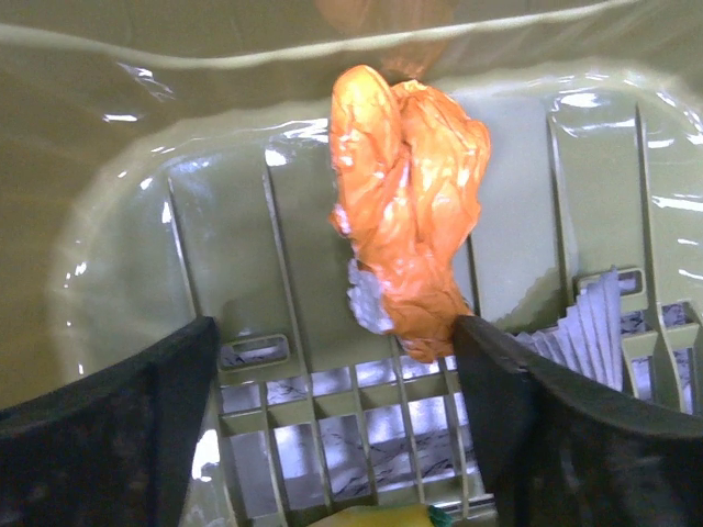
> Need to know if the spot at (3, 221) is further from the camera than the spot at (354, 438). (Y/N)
N
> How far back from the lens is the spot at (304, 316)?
Its depth is about 16 cm.
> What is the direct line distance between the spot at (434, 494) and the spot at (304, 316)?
Approximately 8 cm.
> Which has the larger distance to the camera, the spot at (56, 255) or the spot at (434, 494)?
Probably the spot at (434, 494).
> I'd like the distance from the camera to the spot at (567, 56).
I'd estimate 15 cm.
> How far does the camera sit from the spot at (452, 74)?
Close to 15 cm.
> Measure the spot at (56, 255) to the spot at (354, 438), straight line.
About 12 cm apart.
